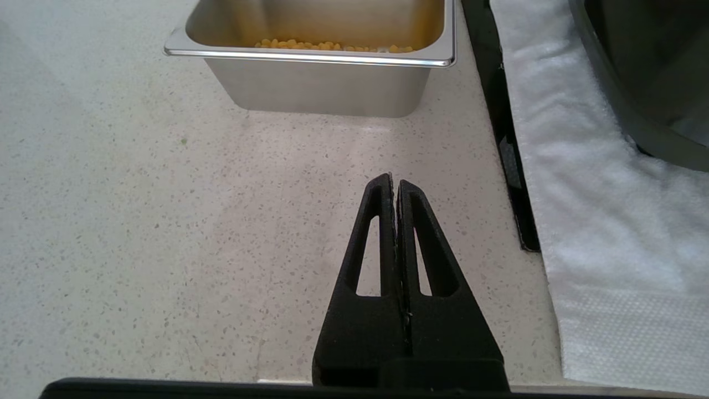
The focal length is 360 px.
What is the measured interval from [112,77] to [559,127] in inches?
19.40

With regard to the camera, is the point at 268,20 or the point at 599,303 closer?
the point at 599,303

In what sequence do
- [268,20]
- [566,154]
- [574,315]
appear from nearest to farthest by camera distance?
1. [574,315]
2. [566,154]
3. [268,20]

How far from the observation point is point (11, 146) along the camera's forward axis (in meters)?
0.372

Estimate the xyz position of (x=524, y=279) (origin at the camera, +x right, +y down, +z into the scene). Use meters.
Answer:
(0.126, 0.055, 0.267)

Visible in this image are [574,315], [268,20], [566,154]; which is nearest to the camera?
[574,315]

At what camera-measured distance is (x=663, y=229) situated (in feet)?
0.900

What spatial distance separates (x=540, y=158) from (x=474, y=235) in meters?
0.101

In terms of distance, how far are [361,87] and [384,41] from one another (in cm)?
12.3

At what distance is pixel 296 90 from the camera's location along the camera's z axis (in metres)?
0.340

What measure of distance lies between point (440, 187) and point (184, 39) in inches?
10.05

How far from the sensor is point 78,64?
0.436 m

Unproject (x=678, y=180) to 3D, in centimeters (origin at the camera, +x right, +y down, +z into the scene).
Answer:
(27.0, -2.1, 29.6)

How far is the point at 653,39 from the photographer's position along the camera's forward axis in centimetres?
26.2

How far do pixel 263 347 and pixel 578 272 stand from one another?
235 millimetres

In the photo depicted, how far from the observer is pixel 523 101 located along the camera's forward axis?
352 mm

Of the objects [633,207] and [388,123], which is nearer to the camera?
[633,207]

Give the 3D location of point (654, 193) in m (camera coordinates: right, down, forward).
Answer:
(0.245, -0.010, 0.291)

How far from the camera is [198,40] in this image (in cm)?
32.4

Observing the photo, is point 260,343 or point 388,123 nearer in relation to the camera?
point 260,343

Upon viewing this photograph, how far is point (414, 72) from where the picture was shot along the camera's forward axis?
0.982 ft

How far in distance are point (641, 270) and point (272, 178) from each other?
0.302m

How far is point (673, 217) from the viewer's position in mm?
279
